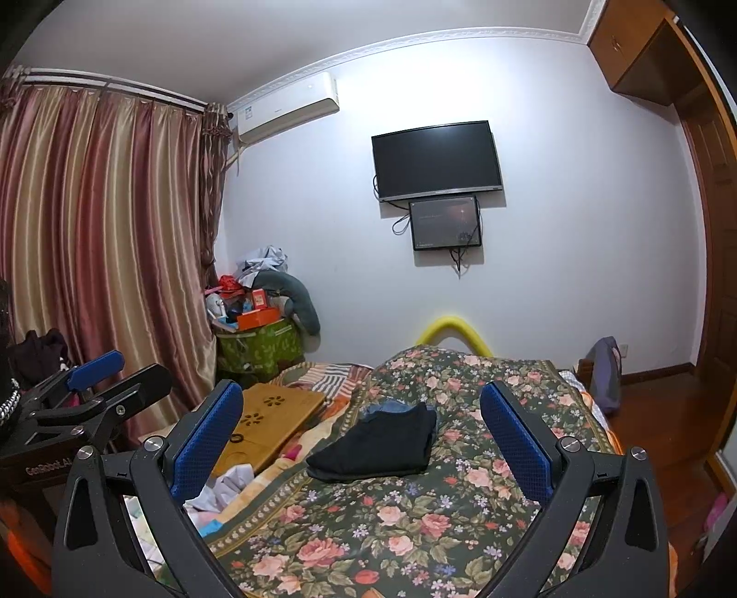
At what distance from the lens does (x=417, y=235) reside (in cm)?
160.1

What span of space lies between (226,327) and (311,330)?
1.897 feet

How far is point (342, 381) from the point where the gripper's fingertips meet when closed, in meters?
1.12

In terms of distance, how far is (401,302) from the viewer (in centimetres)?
179.2

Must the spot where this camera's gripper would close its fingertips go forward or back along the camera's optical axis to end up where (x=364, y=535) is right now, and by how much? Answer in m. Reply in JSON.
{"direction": "forward", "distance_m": 0.175}

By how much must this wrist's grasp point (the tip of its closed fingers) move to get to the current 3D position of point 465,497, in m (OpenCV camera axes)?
(0.175, 0.285, 0.245)

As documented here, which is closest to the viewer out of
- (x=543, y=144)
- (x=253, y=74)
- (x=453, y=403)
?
(x=453, y=403)

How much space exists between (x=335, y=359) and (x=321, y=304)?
0.41 metres

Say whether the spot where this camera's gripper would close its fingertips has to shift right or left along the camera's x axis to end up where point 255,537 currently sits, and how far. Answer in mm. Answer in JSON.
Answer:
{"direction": "left", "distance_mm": 178}

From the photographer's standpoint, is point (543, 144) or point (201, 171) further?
point (201, 171)

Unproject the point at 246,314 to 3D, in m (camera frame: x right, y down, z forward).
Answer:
(-0.690, 0.055, 1.626)

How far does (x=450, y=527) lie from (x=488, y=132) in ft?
5.90

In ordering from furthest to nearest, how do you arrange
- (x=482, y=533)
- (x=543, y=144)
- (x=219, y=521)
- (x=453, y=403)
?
(x=543, y=144)
(x=453, y=403)
(x=219, y=521)
(x=482, y=533)

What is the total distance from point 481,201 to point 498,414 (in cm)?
168.2

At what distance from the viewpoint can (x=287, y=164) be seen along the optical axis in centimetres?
188.5

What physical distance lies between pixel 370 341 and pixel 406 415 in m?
1.27

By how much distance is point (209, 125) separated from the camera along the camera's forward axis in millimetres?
1790

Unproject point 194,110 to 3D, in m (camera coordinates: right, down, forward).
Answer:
(-1.411, -1.668, 1.681)

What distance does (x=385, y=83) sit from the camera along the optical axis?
1503 mm

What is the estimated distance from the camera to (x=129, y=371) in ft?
3.82

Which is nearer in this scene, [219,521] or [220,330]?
[219,521]

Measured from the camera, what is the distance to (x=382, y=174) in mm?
1600

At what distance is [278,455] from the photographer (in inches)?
28.37

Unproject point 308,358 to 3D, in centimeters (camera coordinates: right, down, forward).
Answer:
(-39.6, 40.0, 212.4)

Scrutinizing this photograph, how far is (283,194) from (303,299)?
806 mm

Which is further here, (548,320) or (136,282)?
(548,320)

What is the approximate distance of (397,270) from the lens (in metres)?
1.76
